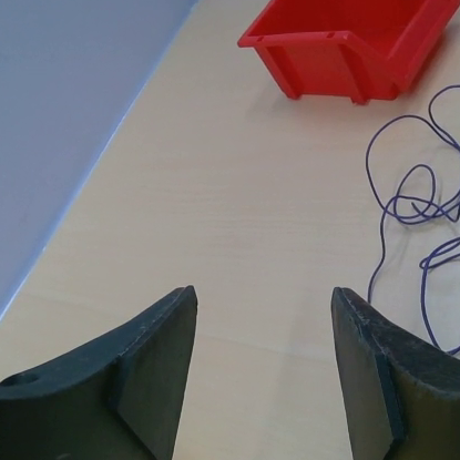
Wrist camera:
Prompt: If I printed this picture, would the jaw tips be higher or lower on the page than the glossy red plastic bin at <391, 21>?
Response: The jaw tips are lower in the picture.

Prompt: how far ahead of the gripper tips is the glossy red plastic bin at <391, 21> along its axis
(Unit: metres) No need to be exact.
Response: Around 0.38 m forward.

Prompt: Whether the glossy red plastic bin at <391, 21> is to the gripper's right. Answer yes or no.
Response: yes

